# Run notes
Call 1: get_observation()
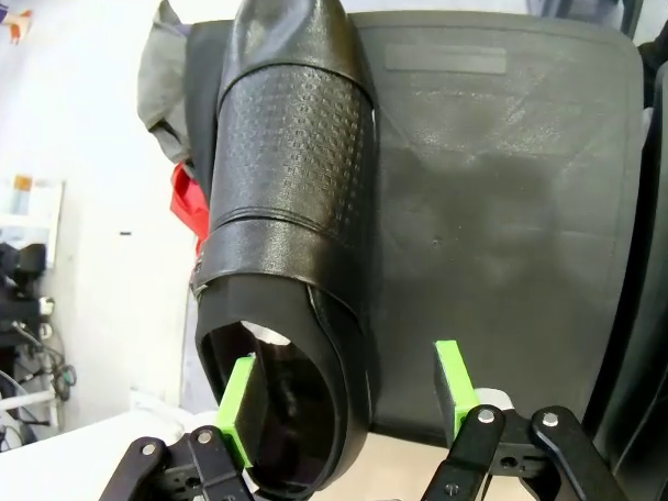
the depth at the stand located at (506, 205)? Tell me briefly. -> Roughly 0.188m.
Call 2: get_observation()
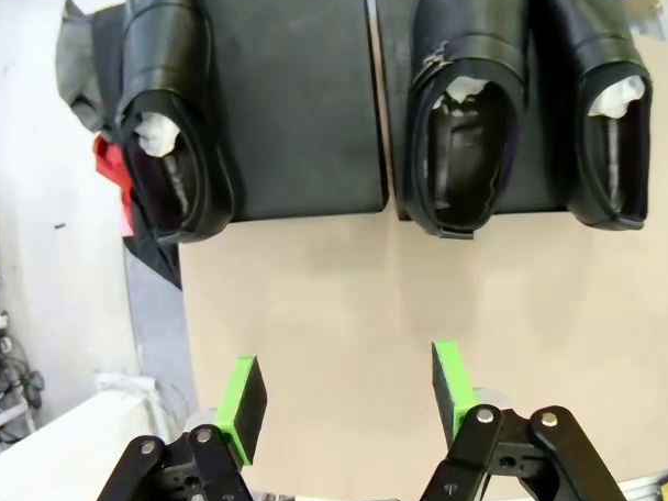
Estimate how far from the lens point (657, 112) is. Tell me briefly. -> Somewhere near 0.338m.
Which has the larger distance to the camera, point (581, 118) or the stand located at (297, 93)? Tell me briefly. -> I'd go with the stand located at (297, 93).
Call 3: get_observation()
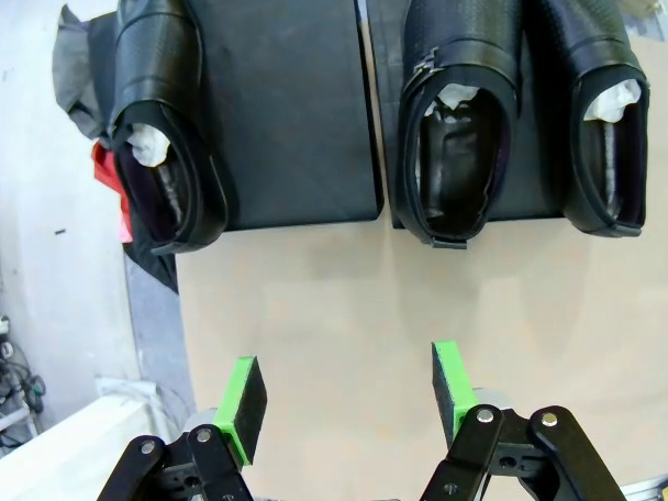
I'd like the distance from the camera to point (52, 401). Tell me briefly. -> Roughly 1.766m.
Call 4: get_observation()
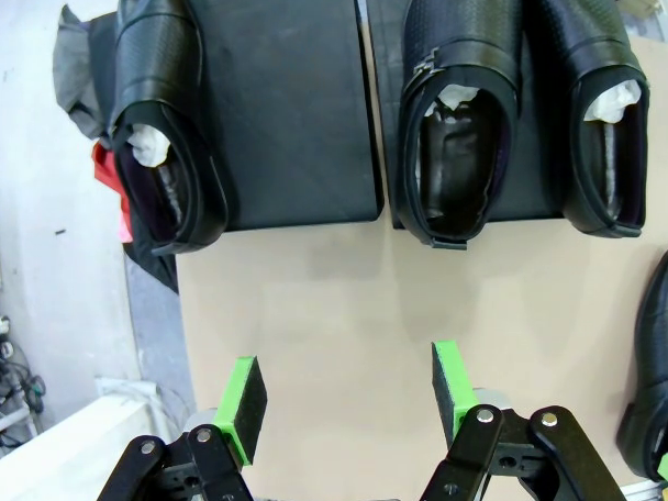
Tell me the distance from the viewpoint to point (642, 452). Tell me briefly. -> Point (642, 452) sits about 0.305m away.
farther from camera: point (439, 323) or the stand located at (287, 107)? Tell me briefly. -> Point (439, 323) is deeper.
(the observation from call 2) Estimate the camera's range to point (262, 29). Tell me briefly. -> It's about 0.313m away.
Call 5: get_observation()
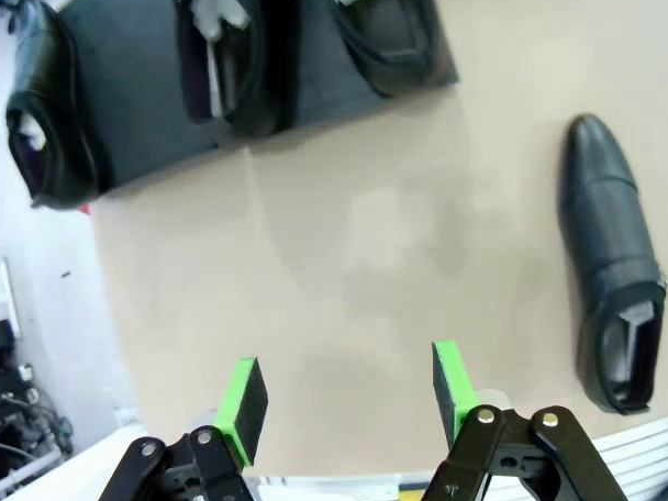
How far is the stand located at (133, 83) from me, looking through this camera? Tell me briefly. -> Maybe 0.349m.
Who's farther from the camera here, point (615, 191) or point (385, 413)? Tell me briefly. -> point (385, 413)
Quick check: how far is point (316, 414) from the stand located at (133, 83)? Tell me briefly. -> My estimate is 0.404m.
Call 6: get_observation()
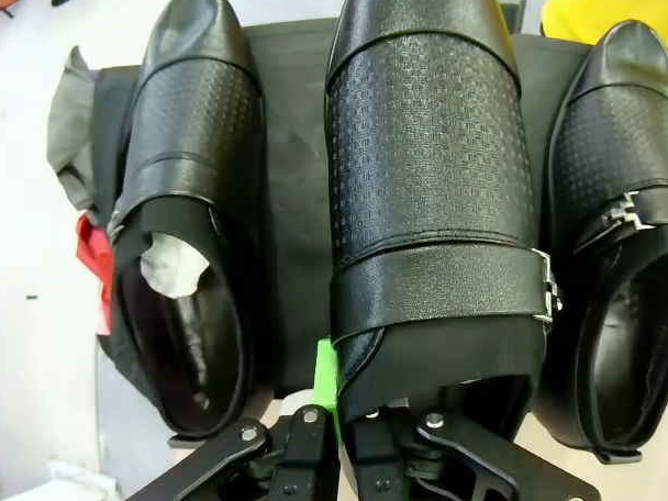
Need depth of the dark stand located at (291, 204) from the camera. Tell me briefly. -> 0.247m from the camera.
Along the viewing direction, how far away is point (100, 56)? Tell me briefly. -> Maybe 1.546m.
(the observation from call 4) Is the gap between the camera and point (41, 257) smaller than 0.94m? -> Nope
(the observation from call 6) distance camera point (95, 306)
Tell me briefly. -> 1.335m.
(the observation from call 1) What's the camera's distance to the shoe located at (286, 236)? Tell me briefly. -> Maybe 0.144m.
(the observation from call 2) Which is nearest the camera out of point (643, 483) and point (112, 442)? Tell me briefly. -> Point (643, 483), I think.
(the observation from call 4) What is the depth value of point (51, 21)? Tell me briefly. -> Roughly 1.508m from the viewpoint.
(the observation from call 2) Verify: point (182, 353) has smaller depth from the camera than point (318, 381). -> Nope
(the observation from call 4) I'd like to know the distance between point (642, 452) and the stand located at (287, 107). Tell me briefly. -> About 0.517m, straight-line.
